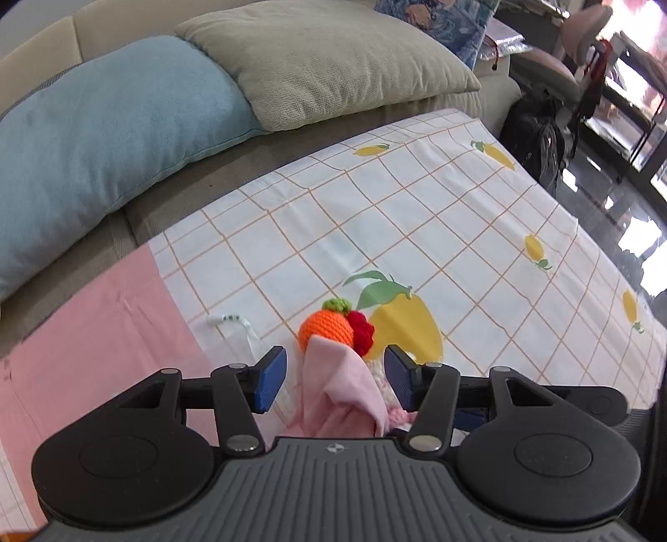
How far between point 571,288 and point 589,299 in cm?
3.2

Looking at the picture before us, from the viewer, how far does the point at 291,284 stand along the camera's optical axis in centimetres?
27.5

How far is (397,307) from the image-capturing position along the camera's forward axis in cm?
27.0

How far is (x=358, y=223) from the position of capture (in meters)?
0.31

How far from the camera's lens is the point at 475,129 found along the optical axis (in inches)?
17.27

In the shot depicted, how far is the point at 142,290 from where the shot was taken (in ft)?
0.85

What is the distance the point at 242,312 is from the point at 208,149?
206mm

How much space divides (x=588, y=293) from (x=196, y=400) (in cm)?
41.3

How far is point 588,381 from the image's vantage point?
23.5 centimetres

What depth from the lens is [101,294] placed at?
255 millimetres

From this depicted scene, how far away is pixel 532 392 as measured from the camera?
7.2 centimetres

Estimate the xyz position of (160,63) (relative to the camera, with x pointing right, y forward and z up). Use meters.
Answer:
(-0.242, 0.301, 0.297)

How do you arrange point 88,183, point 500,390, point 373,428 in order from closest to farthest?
point 500,390, point 373,428, point 88,183

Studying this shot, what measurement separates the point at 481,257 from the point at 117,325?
1.227 feet

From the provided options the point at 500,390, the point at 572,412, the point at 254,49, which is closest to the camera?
the point at 572,412

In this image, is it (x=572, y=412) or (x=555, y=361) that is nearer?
(x=572, y=412)

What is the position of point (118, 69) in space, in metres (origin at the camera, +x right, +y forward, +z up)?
(-0.310, 0.283, 0.301)

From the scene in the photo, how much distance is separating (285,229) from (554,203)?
389 mm

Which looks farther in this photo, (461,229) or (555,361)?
(461,229)

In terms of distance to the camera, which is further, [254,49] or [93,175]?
[254,49]

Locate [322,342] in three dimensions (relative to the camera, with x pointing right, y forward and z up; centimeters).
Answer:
(-0.8, 20.2, -4.2)

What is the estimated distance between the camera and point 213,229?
29.7 cm

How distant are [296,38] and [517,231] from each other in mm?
392
